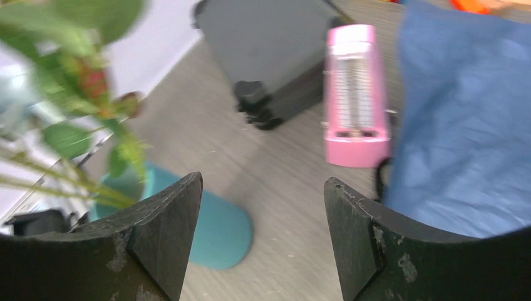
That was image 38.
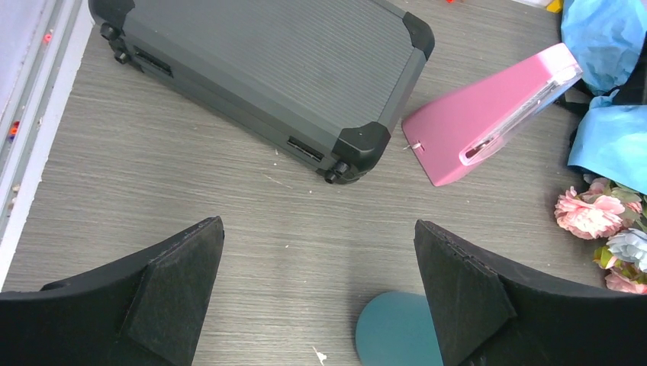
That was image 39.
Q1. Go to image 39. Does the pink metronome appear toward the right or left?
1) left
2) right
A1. 2) right

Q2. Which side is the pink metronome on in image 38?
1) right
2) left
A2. 1) right

